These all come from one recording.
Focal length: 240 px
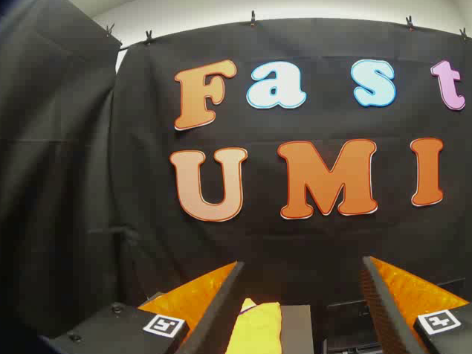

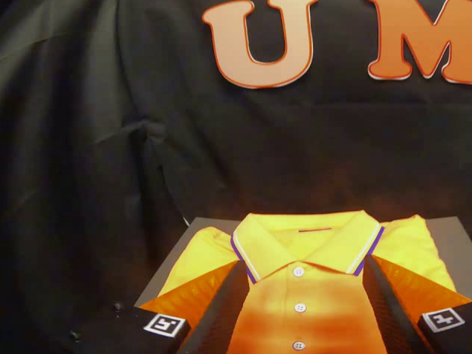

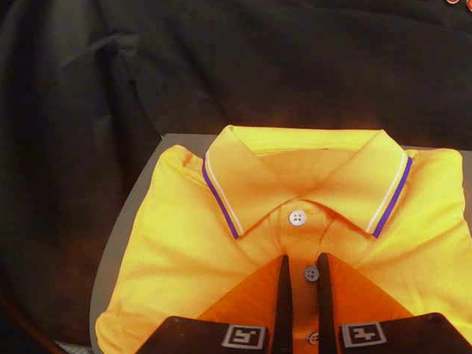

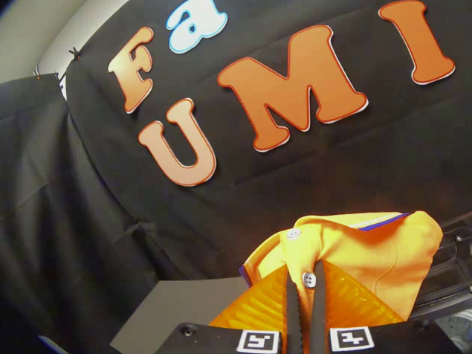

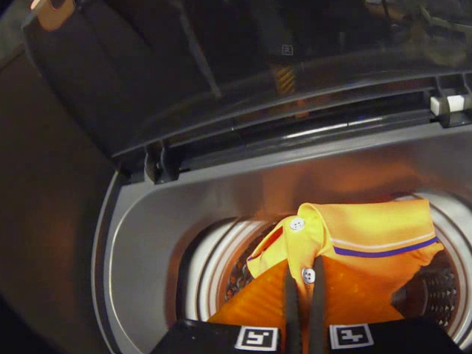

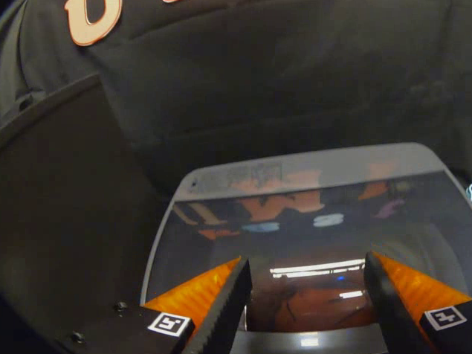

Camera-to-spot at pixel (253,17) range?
about 19.4 inches
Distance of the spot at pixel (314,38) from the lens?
about 20.1 inches
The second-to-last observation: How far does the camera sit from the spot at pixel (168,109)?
about 9.0 inches
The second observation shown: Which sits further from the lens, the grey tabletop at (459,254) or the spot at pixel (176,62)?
the spot at pixel (176,62)
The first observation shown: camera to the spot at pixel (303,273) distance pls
about 33.5 inches
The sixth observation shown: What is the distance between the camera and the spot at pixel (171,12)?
about 19.7 inches
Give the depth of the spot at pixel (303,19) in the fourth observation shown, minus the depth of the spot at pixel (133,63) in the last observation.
-3.8 inches
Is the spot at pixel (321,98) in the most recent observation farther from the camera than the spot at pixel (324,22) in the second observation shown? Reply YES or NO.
YES
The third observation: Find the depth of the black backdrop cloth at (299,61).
about 20.2 inches
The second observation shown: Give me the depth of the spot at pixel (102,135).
about 22.6 inches
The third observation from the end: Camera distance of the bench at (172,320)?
about 16.0 inches
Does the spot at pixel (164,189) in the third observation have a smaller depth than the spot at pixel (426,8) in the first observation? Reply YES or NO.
YES
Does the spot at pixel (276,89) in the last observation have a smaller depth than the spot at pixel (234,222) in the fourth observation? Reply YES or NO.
YES
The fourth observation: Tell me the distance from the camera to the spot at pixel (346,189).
about 27.1 inches
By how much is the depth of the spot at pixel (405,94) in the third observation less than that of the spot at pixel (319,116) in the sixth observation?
7.1 inches
